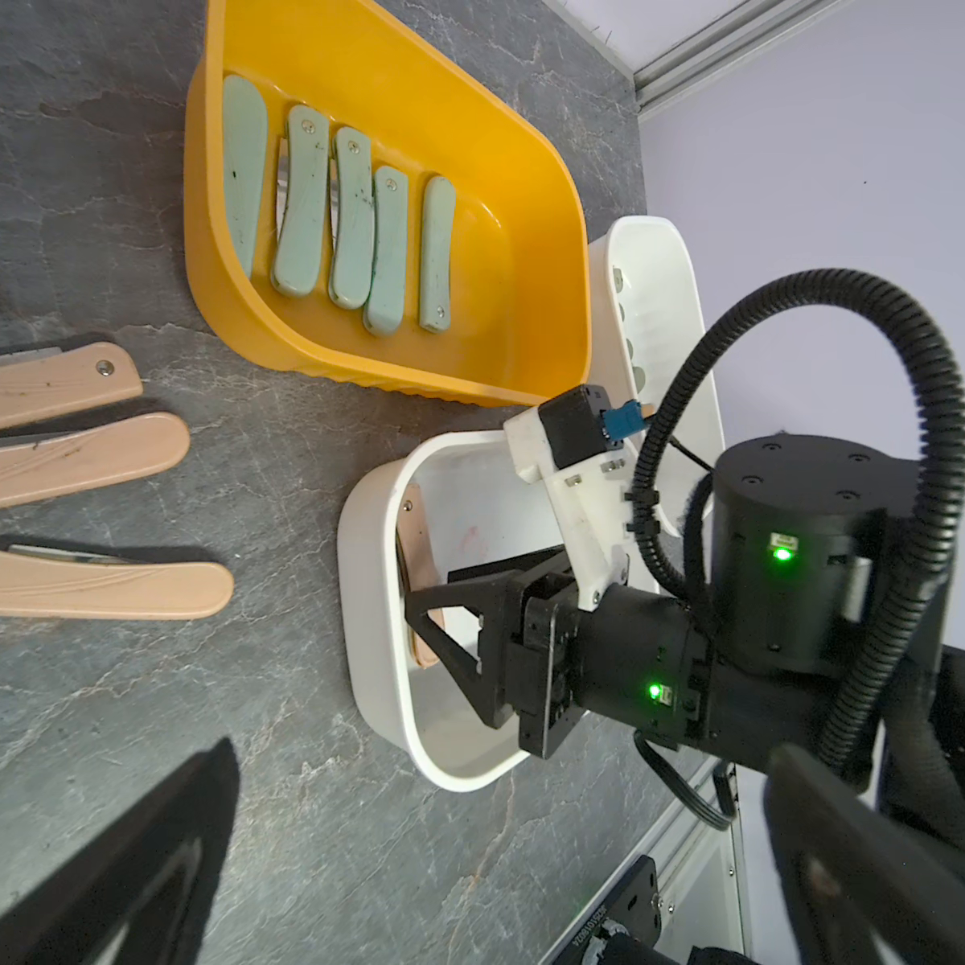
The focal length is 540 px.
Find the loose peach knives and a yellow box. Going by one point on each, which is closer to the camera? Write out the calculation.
Loose peach knives: pixel (40, 581), depth ≈ 19.5 cm
Yellow box: pixel (523, 251), depth ≈ 39.2 cm
Depths: 19.5 < 39.2
Closer: loose peach knives
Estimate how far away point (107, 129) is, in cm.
22.8
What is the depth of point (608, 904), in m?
0.44
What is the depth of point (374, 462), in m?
0.31
